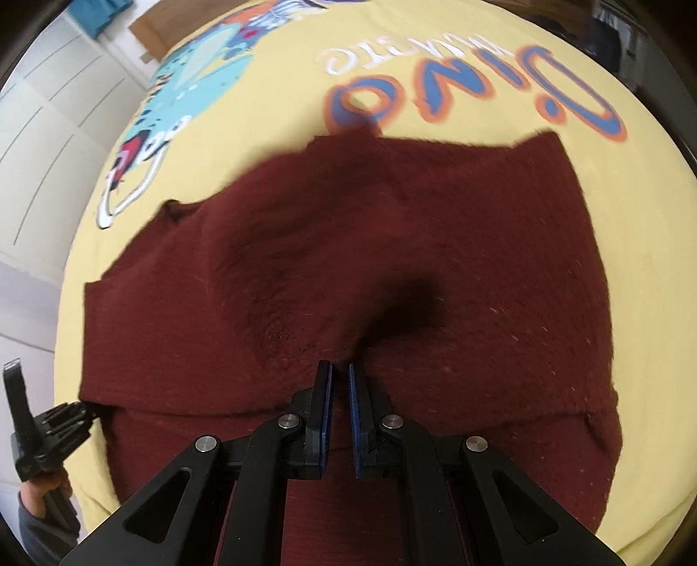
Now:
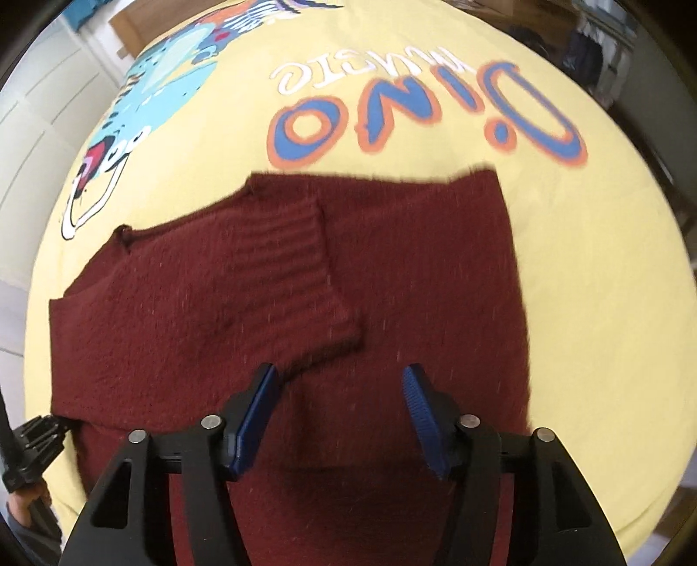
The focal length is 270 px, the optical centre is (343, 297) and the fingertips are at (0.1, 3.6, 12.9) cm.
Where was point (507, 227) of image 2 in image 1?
[578, 186]
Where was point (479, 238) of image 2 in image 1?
[556, 195]
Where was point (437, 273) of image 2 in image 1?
[522, 227]
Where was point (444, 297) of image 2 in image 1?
[531, 251]
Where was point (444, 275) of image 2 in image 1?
[529, 229]
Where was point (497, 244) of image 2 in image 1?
[572, 201]
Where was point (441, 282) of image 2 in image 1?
[527, 236]
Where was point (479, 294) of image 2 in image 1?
[563, 248]
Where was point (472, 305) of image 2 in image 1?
[558, 259]
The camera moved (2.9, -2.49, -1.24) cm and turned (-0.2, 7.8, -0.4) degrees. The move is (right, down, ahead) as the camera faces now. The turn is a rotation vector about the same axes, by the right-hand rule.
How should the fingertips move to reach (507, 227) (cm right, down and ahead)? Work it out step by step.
Match in image 1: (578, 186)
Lens distortion: too large to triangulate
Depth ~ 13.6 cm
Right of the camera ~ 9.9 cm
Down from the camera ~ -4.3 cm
Offset = (right, down, depth) - fingertips = (9.9, -4.3, 13.6) - (0.1, 3.6, 12.9) = (9.8, -7.9, 0.7) cm
If I closed now, would that point be between the fingertips? no
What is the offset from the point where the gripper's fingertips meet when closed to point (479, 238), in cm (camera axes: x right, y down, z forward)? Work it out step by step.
Match in image 1: (556, 195)
Lens distortion: too large to triangulate
Depth ~ 14.0 cm
Right of the camera ~ 7.9 cm
Down from the camera ~ -3.4 cm
Offset = (right, down, depth) - fingertips = (7.9, -3.4, 14.0) - (0.1, 3.6, 12.9) = (7.8, -7.0, 1.1) cm
If I closed now, would that point be between the fingertips? no
